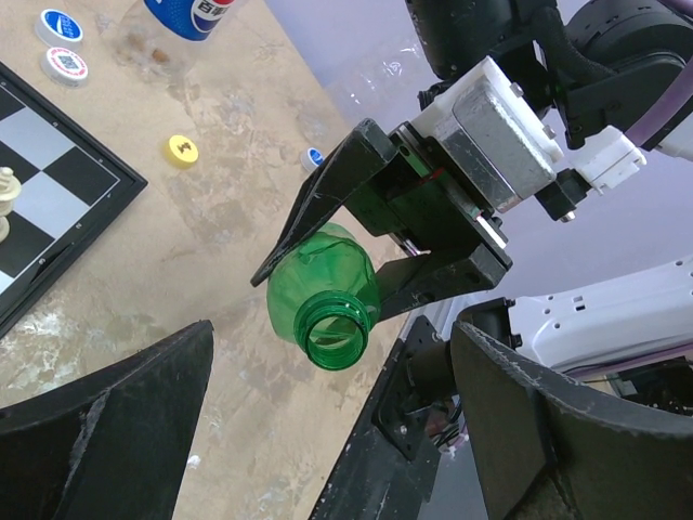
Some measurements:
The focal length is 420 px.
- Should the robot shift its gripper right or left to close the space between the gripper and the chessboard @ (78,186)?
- left
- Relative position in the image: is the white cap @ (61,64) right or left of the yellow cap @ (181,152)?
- left
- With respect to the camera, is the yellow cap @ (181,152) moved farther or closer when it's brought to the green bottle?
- closer
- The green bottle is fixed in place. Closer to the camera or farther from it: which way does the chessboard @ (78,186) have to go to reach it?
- closer
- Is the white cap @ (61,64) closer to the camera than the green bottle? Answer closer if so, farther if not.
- farther
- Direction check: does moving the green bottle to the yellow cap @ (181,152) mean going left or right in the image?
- left
